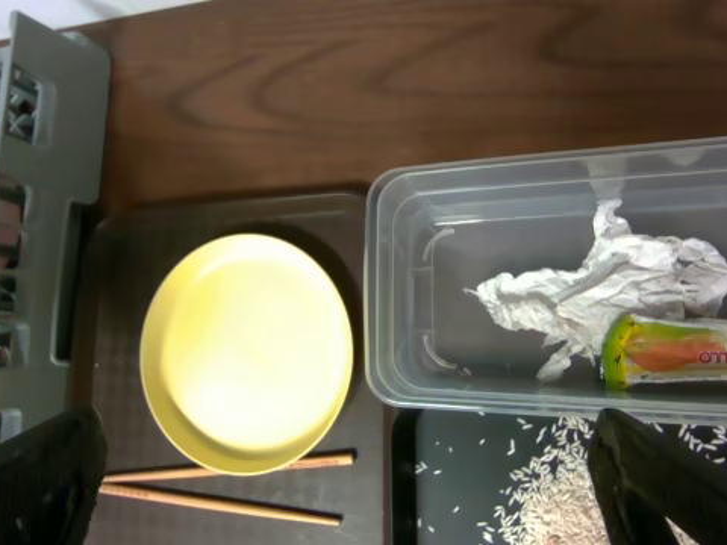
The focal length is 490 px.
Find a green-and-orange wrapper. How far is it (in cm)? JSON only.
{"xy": [717, 348], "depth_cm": 27.8}
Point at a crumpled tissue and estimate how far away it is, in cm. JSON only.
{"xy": [588, 288], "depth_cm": 30.6}
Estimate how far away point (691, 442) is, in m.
0.301
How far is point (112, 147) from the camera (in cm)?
48.3
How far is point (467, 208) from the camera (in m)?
0.342
